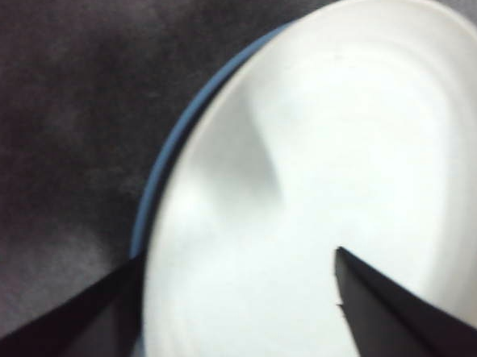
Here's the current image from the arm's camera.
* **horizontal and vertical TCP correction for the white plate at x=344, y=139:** Right 0.048 m, up 0.023 m.
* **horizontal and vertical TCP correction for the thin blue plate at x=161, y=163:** Left 0.033 m, up 0.024 m.
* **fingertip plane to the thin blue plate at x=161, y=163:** 0.029 m.
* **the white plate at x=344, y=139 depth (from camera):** 0.181 m.
